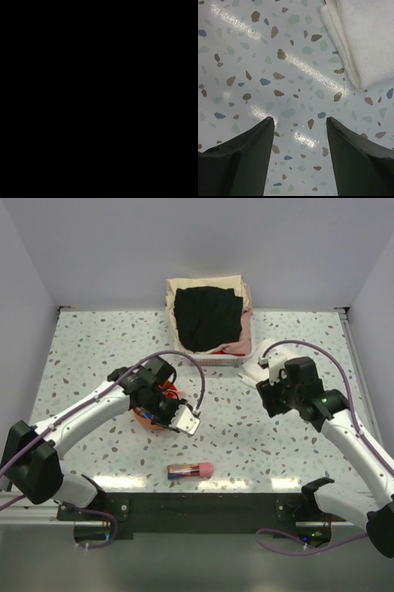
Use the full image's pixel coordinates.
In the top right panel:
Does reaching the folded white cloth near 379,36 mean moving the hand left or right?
right
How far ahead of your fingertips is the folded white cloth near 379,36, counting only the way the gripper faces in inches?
6.6 inches
